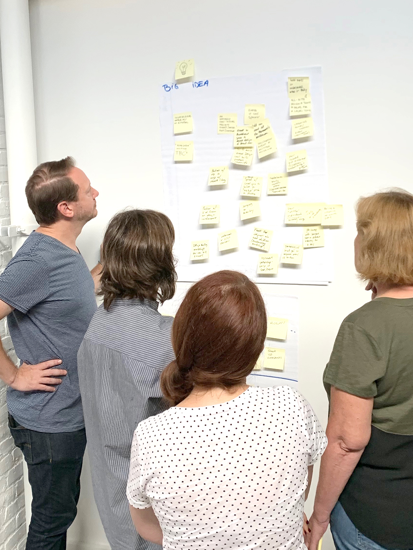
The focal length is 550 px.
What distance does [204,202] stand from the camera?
219cm

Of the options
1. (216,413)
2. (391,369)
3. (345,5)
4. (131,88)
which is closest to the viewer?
(216,413)

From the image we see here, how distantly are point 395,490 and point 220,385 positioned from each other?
553mm

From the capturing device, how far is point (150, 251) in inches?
56.7

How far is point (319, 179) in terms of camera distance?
201cm

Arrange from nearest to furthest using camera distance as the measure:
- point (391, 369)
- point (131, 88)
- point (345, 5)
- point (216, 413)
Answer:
point (216, 413) → point (391, 369) → point (345, 5) → point (131, 88)

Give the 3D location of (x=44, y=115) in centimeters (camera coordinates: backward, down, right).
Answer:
(-240, -70, -71)

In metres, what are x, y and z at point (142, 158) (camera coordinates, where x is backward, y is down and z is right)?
(-2.27, -0.48, -0.27)

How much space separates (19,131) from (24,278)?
0.75 metres

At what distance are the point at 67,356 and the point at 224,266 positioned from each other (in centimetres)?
70

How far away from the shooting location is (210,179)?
7.10 feet

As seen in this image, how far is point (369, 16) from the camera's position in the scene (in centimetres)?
187

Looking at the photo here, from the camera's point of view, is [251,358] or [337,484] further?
[337,484]

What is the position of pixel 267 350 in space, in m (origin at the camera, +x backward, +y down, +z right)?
(-2.17, 0.30, 0.24)

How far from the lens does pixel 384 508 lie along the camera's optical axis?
1282 mm

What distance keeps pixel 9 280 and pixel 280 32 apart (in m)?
1.30

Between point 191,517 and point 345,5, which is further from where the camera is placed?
point 345,5

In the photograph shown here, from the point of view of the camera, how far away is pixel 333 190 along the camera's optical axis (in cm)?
201

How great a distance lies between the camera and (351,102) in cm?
194

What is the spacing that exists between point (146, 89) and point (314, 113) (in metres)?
0.70

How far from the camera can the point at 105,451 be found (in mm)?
1497

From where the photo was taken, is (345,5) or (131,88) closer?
(345,5)

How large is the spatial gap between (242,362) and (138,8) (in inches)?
67.4
